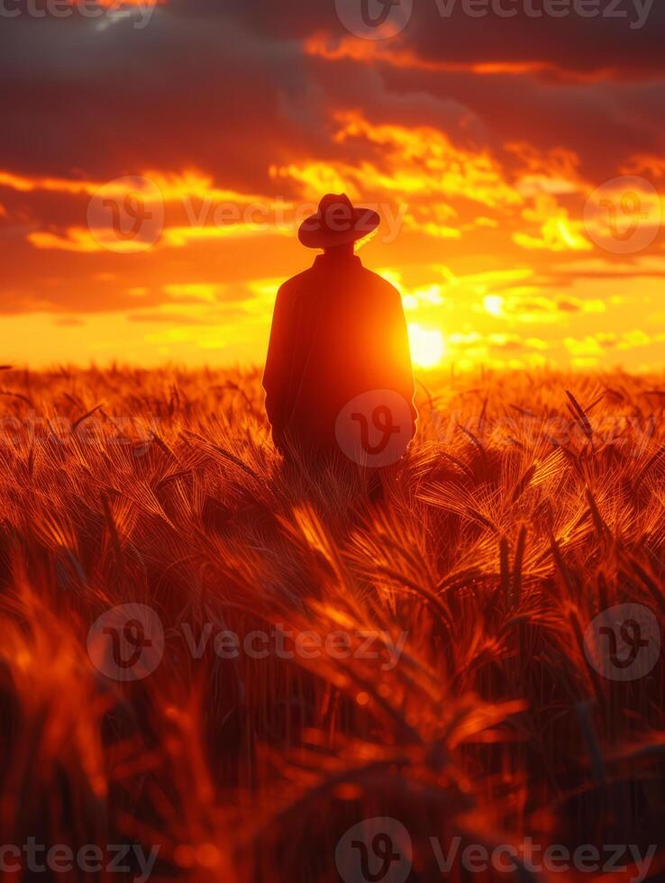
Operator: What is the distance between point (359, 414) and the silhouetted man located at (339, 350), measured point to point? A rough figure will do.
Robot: 25 cm
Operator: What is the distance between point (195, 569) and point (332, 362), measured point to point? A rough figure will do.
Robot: 178 cm
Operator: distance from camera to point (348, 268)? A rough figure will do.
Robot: 484 cm
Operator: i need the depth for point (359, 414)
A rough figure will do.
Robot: 477 cm
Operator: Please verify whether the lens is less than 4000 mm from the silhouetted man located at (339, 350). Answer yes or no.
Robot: no
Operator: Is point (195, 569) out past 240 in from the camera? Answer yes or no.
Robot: no
